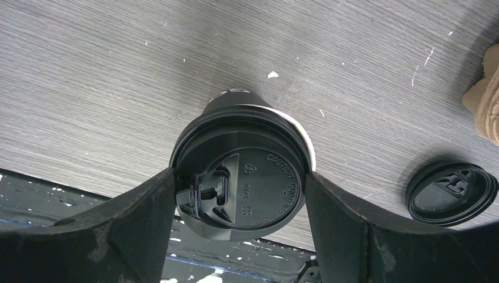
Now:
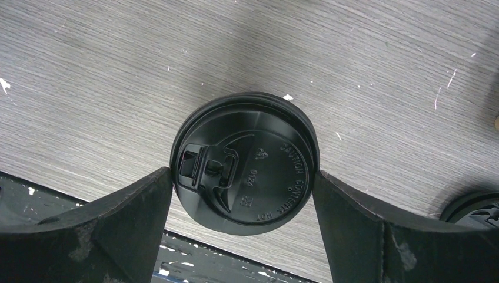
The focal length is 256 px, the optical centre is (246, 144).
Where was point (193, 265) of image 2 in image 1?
[180, 240]
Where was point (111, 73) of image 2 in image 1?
[81, 47]
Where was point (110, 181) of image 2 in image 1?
[89, 164]
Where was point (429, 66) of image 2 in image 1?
[410, 44]
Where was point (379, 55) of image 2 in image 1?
[364, 32]
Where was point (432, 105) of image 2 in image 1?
[409, 82]
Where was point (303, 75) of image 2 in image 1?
[289, 51]
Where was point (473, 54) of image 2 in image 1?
[450, 33]
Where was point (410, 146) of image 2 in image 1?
[387, 121]
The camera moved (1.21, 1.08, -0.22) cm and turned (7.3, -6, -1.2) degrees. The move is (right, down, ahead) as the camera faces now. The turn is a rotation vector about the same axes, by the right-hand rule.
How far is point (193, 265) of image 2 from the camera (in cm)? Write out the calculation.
Same point in image 1: (180, 240)
Lens distortion: small
Corrected for the turn = (180, 240) rotated by (-7.3, 6, 1.2) degrees = (203, 275)
Disparity in x = 203 − 193 = 10 px
Pixels from centre = 203 − 246 = -43 px
Depth = (focal length × move right − pixels from centre × move ahead) / disparity = (256 × 1.21 − (-43) × (-0.22)) / 10 = (309.76 − 9.46) / 10 = 300.3 / 10 = 30.0 cm
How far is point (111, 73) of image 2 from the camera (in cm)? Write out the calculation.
Same point in image 1: (81, 47)
Lens distortion: small
Corrected for the turn = (81, 47) rotated by (-7.3, 6, 1.2) degrees = (123, 84)
Disparity in x = 123 − 111 = 12 px
Pixels from centre = 123 − 246 = -123 px
Depth = (focal length × move right − pixels from centre × move ahead) / disparity = (256 × 1.21 − (-123) × (-0.22)) / 12 = (309.76 − 27.06) / 12 = 282.7 / 12 = 23.6 cm
